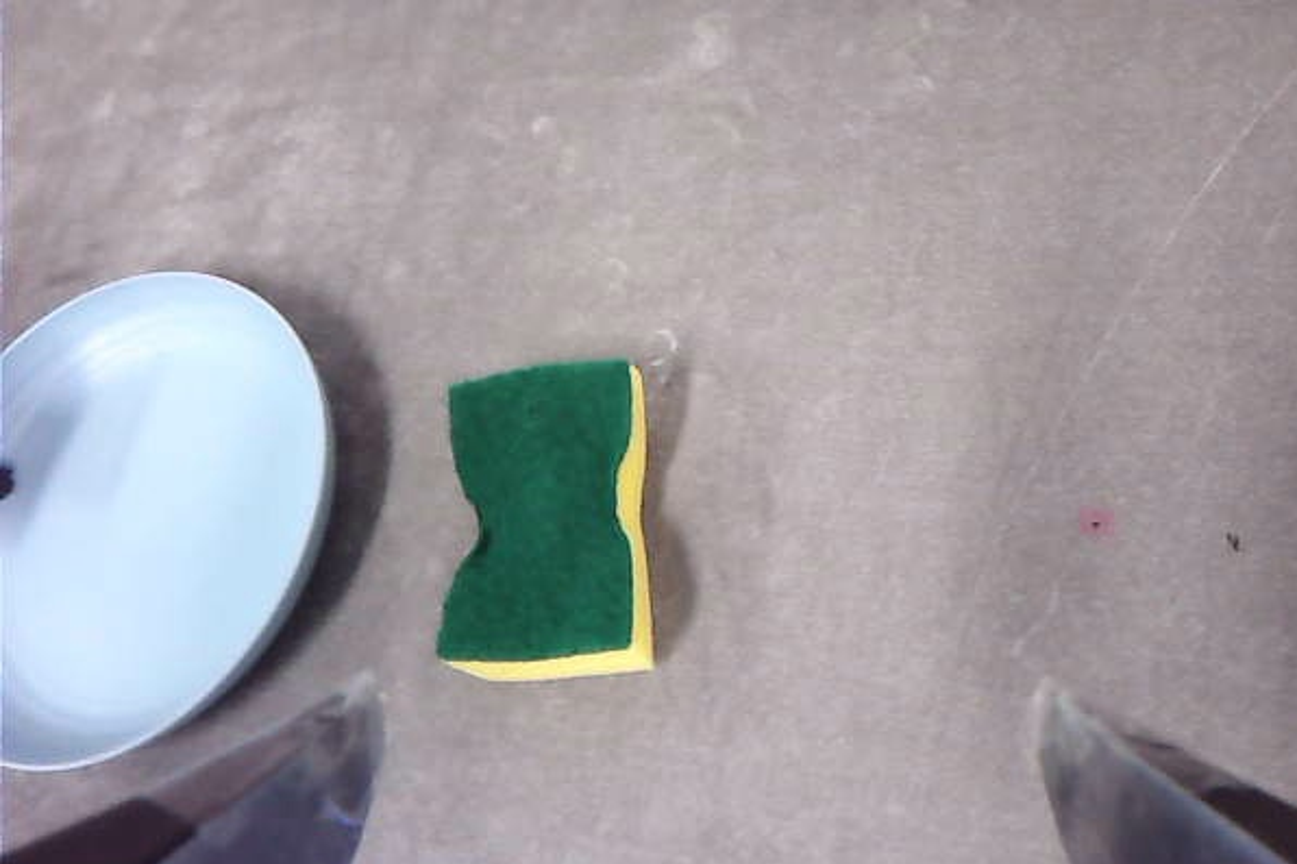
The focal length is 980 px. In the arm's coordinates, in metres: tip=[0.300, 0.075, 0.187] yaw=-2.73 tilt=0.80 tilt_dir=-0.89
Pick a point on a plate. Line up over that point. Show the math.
Plate: pixel (166, 436)
Going straight down, the gripper lands at: (861, 828)
Gap right in the image: about -0.275 m
Gap up in the image: about 0.156 m
Image right, in the arm's axes = (cos(yaw), sin(yaw)) = (cos(-2.73), sin(-2.73)) = (-0.916, -0.400)
Image up, in the arm's axes = (-sin(yaw), cos(yaw)) = (0.400, -0.916)
Move = gap right * image right + gap up * image up = -0.275 * (-0.916, -0.400) + 0.156 * (0.400, -0.916) = (0.314, -0.033) m
New position = tip + move = (0.300, 0.075) + (0.314, -0.033) = (0.614, 0.042) m
Distance to move = sqrt(0.314^2 + (-0.033)^2) = 0.316 m
Already lined up (within 0.02 m)? 0.316 >= 0.02, so no
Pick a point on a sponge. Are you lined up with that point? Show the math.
Sponge: pixel (549, 593)
Going straight down, the gripper lands at: (861, 828)
Gap right in the image: about -0.089 m
Gap up in the image: about 0.067 m
Image right, in the arm's axes = (cos(yaw), sin(yaw)) = (cos(-2.73), sin(-2.73)) = (-0.916, -0.400)
Image up, in the arm's axes = (-sin(yaw), cos(yaw)) = (0.400, -0.916)
Move = gap right * image right + gap up * image up = -0.089 * (-0.916, -0.400) + 0.067 * (0.400, -0.916) = (0.108, -0.026) m
New position = tip + move = (0.300, 0.075) + (0.108, -0.026) = (0.408, 0.049) m
Distance to move = sqrt(0.108^2 + (-0.026)^2) = 0.111 m
Lined up (within 0.02 m)? 0.111 >= 0.02, so no
